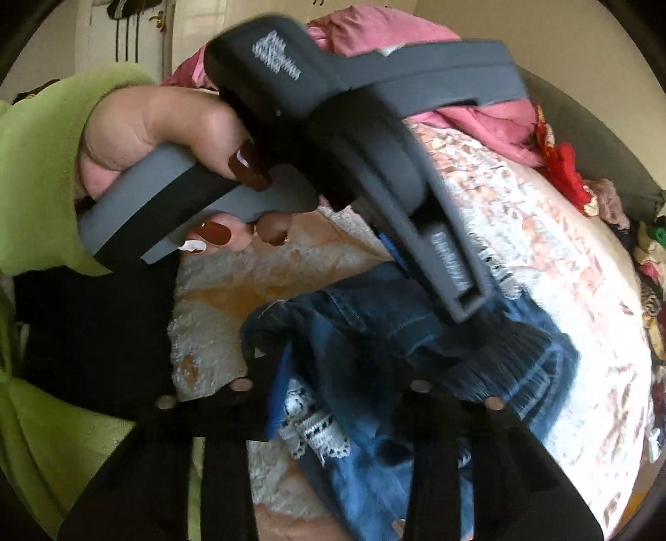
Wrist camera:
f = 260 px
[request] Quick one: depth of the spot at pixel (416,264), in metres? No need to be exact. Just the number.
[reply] 0.07
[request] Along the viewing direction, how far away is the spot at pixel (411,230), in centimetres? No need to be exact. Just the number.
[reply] 6
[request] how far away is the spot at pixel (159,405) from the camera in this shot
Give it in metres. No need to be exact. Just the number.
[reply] 0.06
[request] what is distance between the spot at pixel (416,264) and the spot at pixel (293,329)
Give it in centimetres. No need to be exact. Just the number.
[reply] 7
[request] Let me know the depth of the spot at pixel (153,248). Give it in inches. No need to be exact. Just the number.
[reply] 4
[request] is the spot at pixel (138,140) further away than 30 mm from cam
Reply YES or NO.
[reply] YES
